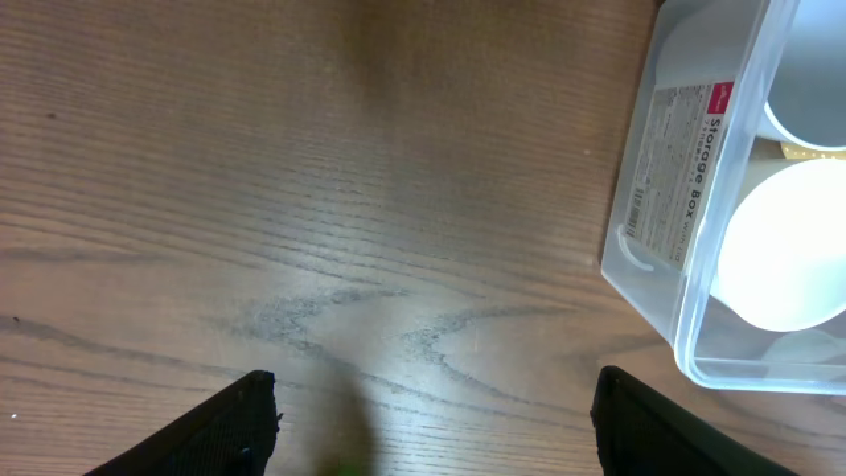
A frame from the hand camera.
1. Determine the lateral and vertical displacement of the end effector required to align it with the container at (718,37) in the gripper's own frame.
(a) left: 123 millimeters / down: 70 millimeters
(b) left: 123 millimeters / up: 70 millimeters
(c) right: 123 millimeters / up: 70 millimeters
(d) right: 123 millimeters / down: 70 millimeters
c
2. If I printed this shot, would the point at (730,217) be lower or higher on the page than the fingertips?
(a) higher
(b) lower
a
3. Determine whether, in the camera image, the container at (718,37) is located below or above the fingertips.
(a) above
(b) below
a
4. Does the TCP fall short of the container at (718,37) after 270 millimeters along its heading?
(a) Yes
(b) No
b
